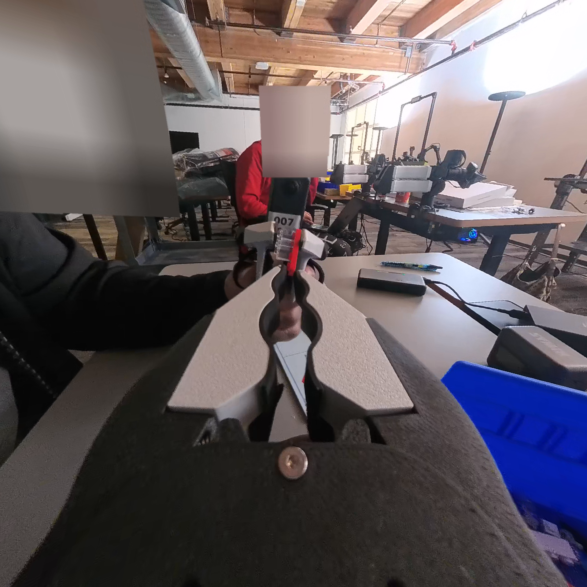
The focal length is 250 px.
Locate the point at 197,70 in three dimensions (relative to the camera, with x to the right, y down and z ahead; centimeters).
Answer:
(-172.8, -399.6, 441.2)

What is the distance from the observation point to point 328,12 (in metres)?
4.29

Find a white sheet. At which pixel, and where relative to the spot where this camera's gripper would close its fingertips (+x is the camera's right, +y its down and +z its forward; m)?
[292,365], offset (0.000, 0.107, 0.161)

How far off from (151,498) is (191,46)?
520.9 cm

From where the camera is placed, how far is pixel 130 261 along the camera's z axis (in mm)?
1834

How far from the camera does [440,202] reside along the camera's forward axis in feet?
4.60

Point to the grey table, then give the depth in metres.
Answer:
(413,324), 0.397 metres

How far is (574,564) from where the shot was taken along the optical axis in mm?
158

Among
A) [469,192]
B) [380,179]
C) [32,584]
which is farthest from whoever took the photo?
[469,192]

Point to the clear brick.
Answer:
(282,245)

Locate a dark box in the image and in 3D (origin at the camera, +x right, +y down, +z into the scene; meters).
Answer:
[540, 352], at (0.253, 0.061, 0.253)

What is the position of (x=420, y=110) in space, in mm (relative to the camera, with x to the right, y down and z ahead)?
(2112, -3040, 4085)

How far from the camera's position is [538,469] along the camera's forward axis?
0.18 metres

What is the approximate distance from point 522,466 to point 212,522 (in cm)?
25.0

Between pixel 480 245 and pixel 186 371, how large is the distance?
4641 millimetres

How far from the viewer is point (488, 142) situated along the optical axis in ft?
12.41

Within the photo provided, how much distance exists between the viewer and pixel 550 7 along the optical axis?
287.4 centimetres

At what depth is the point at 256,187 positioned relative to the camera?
52.05 inches

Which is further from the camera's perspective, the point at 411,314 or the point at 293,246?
the point at 411,314

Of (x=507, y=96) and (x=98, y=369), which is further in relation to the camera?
(x=507, y=96)

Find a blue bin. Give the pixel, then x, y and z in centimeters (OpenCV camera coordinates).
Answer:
(524,429), at (16.4, 9.7, 17.6)

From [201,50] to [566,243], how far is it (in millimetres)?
6047

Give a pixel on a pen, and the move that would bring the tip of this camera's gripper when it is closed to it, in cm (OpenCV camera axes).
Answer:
(409, 265), offset (28.5, -5.3, 44.7)
